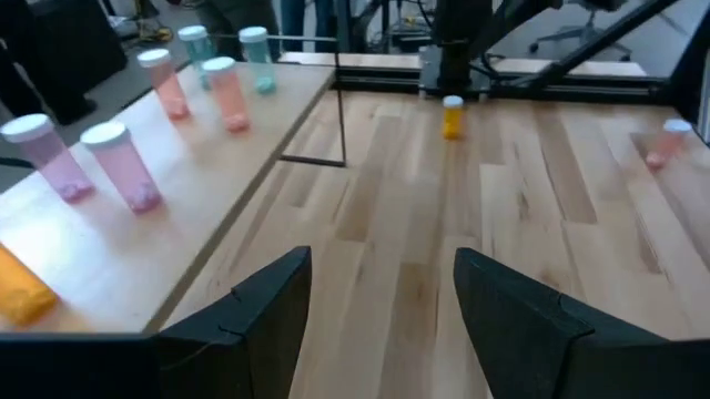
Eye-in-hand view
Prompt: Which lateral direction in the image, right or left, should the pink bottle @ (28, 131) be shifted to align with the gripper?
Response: right

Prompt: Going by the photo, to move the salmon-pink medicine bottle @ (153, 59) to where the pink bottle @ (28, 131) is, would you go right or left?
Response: left

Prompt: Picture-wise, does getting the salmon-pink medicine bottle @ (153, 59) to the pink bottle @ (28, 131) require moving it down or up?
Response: down

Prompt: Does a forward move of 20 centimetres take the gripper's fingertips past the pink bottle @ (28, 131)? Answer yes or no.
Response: yes

